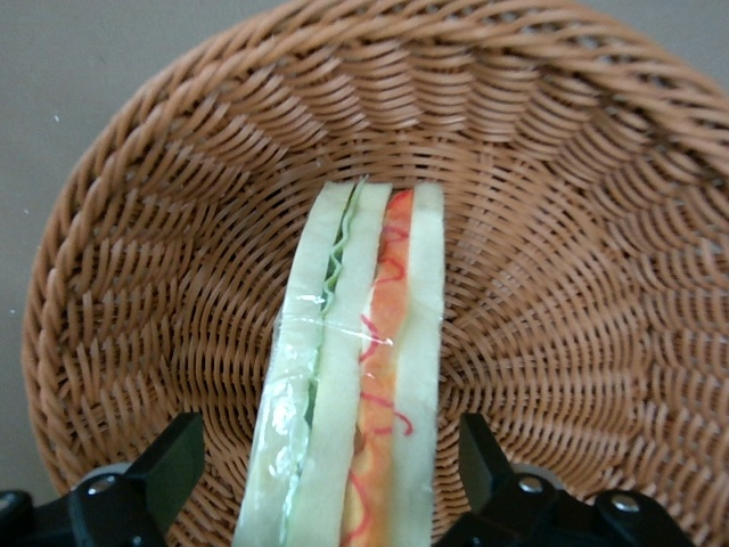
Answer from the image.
1. How far is the fingertip position from the sandwich at column 351, row 376?
A) 3.5 inches B) 1.0 inches C) 1.9 inches D) 6.7 inches
C
